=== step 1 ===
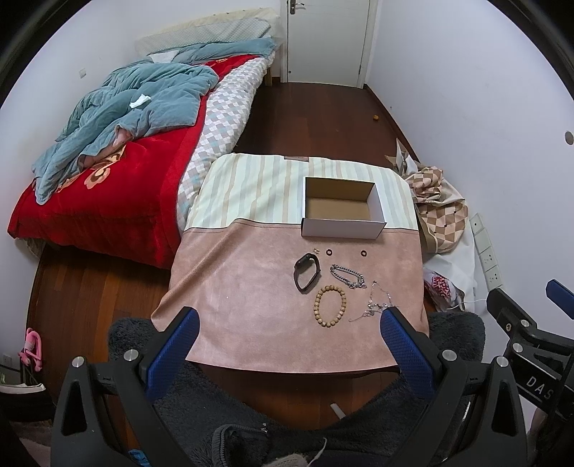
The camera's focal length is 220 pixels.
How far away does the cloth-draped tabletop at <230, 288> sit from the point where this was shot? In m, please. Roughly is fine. 0.43 m.
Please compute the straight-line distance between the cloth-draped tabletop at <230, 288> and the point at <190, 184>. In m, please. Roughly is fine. 0.31 m.
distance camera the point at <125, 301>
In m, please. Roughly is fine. 0.81 m.
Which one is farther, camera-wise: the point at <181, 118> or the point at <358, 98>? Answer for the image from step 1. The point at <358, 98>.
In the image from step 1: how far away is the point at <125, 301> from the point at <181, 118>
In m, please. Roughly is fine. 0.85 m.
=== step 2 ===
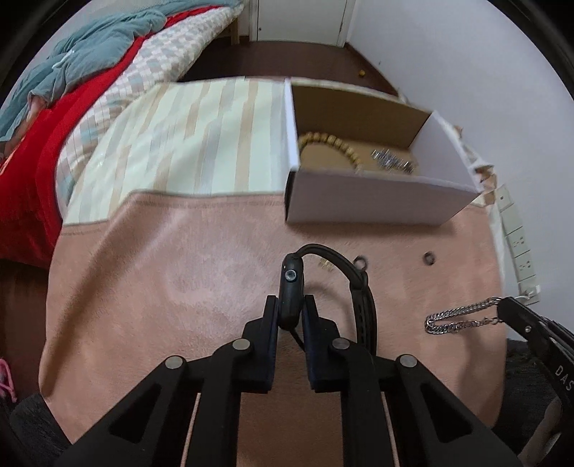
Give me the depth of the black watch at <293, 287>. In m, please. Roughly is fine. 0.12 m.
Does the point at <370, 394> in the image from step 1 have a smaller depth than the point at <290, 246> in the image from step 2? No.
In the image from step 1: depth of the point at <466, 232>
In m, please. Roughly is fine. 0.77 m.
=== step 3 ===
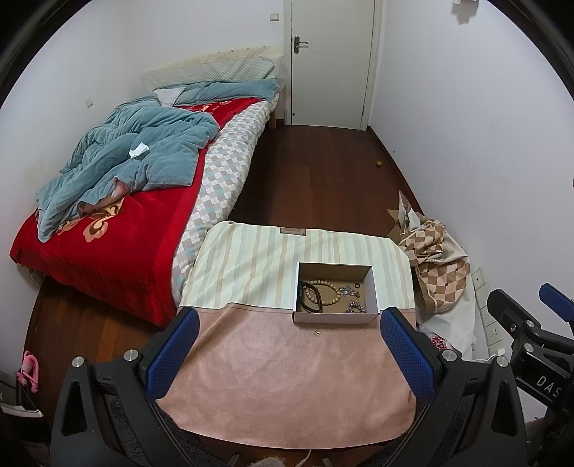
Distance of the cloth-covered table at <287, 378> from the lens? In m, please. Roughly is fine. 0.40 m.
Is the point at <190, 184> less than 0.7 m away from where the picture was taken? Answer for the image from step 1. Yes.
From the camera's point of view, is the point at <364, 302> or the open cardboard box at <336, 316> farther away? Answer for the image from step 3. The point at <364, 302>.
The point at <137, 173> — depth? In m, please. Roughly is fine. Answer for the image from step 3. 0.68 m.
